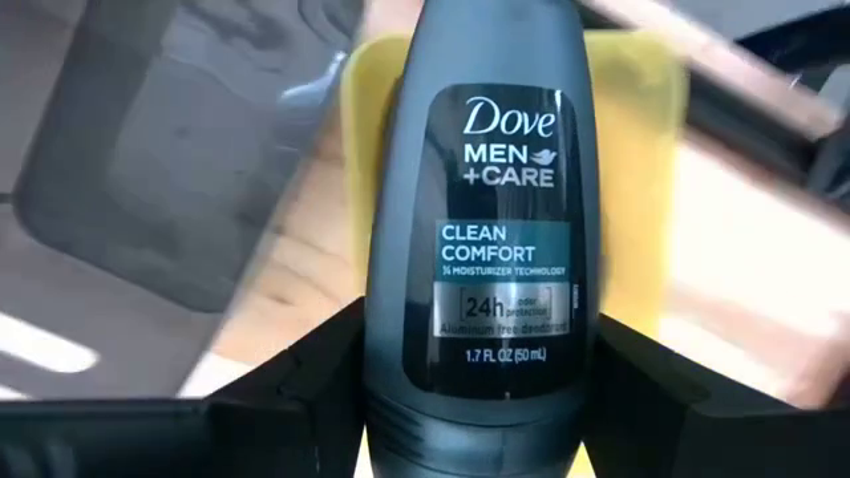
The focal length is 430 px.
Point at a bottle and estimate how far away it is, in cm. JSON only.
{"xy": [482, 300], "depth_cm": 6.7}
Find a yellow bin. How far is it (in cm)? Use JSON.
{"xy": [639, 75], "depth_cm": 16.1}
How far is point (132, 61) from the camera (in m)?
0.208
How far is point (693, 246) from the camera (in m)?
0.243
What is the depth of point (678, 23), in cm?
21.9
